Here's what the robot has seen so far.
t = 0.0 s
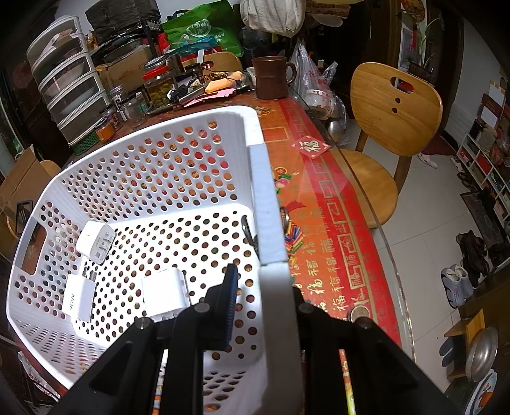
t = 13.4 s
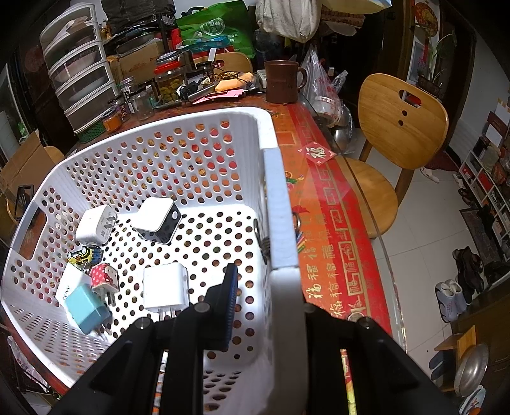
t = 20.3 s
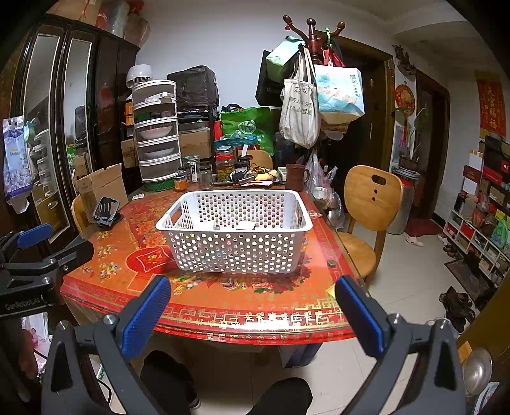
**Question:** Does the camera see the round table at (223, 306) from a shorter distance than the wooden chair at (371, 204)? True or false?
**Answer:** true

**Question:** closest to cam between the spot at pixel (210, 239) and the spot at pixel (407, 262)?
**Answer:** the spot at pixel (210, 239)

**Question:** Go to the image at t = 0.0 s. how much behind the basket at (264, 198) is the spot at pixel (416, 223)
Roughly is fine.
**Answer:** about 92cm

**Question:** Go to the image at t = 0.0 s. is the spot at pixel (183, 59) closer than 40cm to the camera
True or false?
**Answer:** false

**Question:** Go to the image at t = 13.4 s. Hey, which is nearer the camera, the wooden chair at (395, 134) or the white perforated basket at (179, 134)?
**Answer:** the white perforated basket

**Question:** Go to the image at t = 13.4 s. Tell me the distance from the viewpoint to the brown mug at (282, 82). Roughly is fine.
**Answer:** about 40cm

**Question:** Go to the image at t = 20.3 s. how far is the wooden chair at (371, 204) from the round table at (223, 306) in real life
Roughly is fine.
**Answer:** about 104cm

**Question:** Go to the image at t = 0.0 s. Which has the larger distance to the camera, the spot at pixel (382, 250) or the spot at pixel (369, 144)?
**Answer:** the spot at pixel (369, 144)

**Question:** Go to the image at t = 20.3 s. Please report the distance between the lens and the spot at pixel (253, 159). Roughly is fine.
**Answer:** about 139cm

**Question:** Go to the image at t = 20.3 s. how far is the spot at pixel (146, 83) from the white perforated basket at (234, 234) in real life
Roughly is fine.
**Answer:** about 91cm

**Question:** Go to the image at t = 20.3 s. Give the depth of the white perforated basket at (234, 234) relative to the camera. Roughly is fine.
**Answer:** about 35cm

